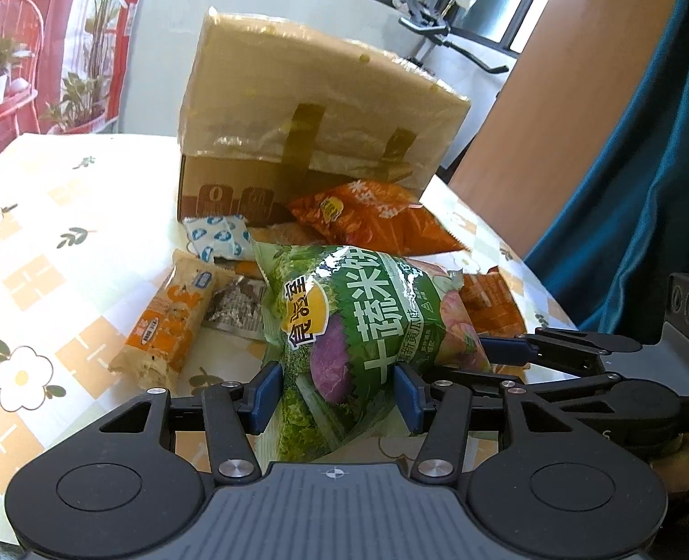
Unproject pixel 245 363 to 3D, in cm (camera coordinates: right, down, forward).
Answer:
(-7.3, 6.1, 23.8)

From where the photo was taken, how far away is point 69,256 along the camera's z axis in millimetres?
232

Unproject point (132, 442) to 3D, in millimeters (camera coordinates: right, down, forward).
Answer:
(-48, 37, 59)

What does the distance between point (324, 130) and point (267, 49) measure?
0.098 metres

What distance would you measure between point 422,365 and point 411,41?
1.921 m

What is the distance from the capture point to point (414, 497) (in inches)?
1.99

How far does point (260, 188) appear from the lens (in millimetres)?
322

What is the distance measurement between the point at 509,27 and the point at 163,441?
6.164 feet

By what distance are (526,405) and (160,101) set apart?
68.64 inches

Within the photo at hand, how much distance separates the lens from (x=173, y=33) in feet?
3.483

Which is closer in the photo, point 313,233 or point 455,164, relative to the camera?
point 313,233

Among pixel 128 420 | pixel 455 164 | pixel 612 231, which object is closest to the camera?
pixel 128 420

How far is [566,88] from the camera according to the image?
473mm

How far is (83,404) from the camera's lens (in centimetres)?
16.1

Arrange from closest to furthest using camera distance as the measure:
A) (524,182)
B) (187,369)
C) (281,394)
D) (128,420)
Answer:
(128,420), (281,394), (187,369), (524,182)

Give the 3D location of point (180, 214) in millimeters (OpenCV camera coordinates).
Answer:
(-167, -67, 312)

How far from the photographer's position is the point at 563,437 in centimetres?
6.1

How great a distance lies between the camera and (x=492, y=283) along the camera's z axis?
30.6 centimetres

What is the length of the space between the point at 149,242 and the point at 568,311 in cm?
66.7

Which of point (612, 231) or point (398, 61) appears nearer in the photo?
point (398, 61)

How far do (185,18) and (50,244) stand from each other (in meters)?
1.451

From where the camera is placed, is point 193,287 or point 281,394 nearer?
point 281,394

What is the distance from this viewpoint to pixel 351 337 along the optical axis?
0.130 m
